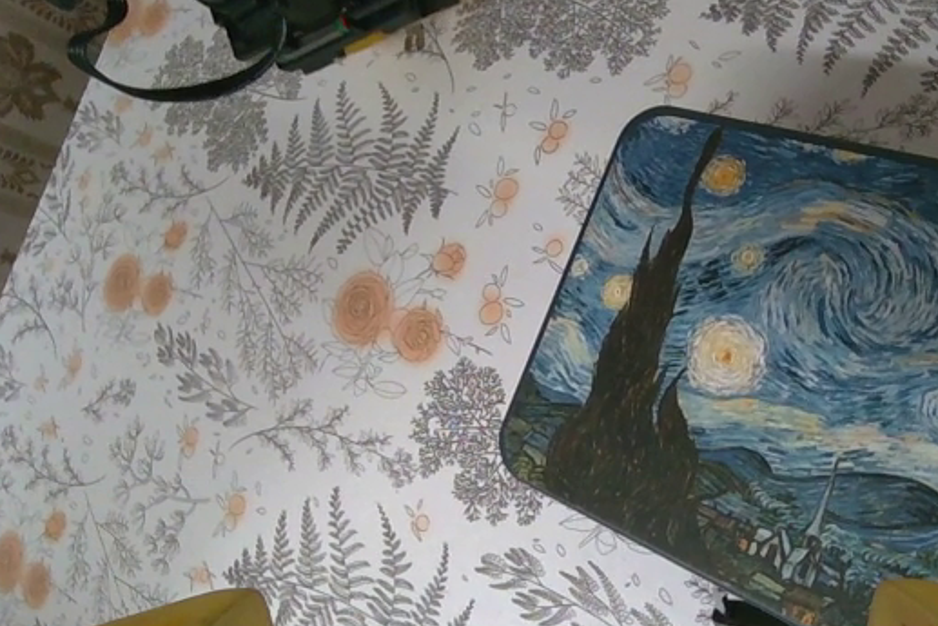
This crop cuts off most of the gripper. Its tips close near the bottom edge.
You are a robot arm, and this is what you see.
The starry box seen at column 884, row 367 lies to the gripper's right.
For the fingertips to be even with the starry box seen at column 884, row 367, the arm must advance 3.7 inches.
